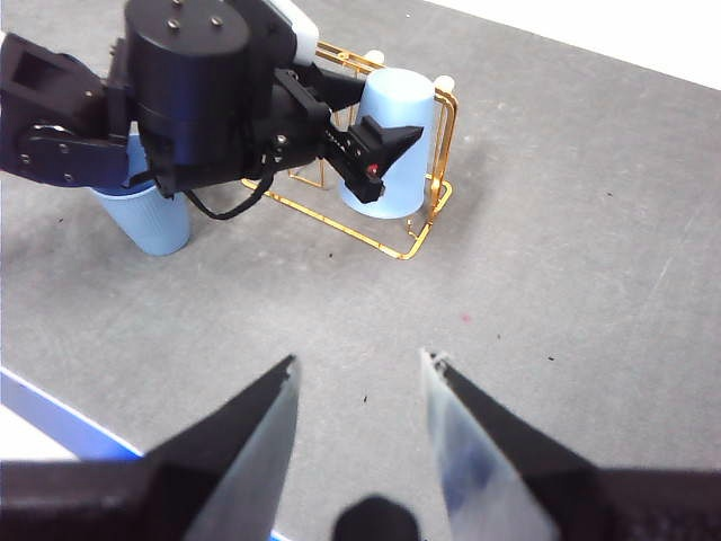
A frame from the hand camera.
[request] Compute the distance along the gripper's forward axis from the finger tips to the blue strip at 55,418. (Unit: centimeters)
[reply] 25.4 centimeters
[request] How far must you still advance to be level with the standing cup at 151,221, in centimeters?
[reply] 35.5 centimeters
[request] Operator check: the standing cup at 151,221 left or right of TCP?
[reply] Left
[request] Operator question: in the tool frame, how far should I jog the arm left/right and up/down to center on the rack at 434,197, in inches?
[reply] Right: 2.8 inches; down: 2.1 inches
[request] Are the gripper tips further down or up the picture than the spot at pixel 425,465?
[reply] Up
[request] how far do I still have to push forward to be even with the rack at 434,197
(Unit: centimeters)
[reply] 42.2 centimeters
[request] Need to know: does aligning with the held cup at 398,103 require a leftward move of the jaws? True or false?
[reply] False
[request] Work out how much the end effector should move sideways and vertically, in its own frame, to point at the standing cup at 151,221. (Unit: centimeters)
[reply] Left: 20.7 centimeters; down: 6.2 centimeters
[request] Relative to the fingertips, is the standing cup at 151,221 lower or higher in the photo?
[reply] Higher
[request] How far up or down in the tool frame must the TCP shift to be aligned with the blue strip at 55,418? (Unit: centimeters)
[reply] Down: 21.2 centimeters
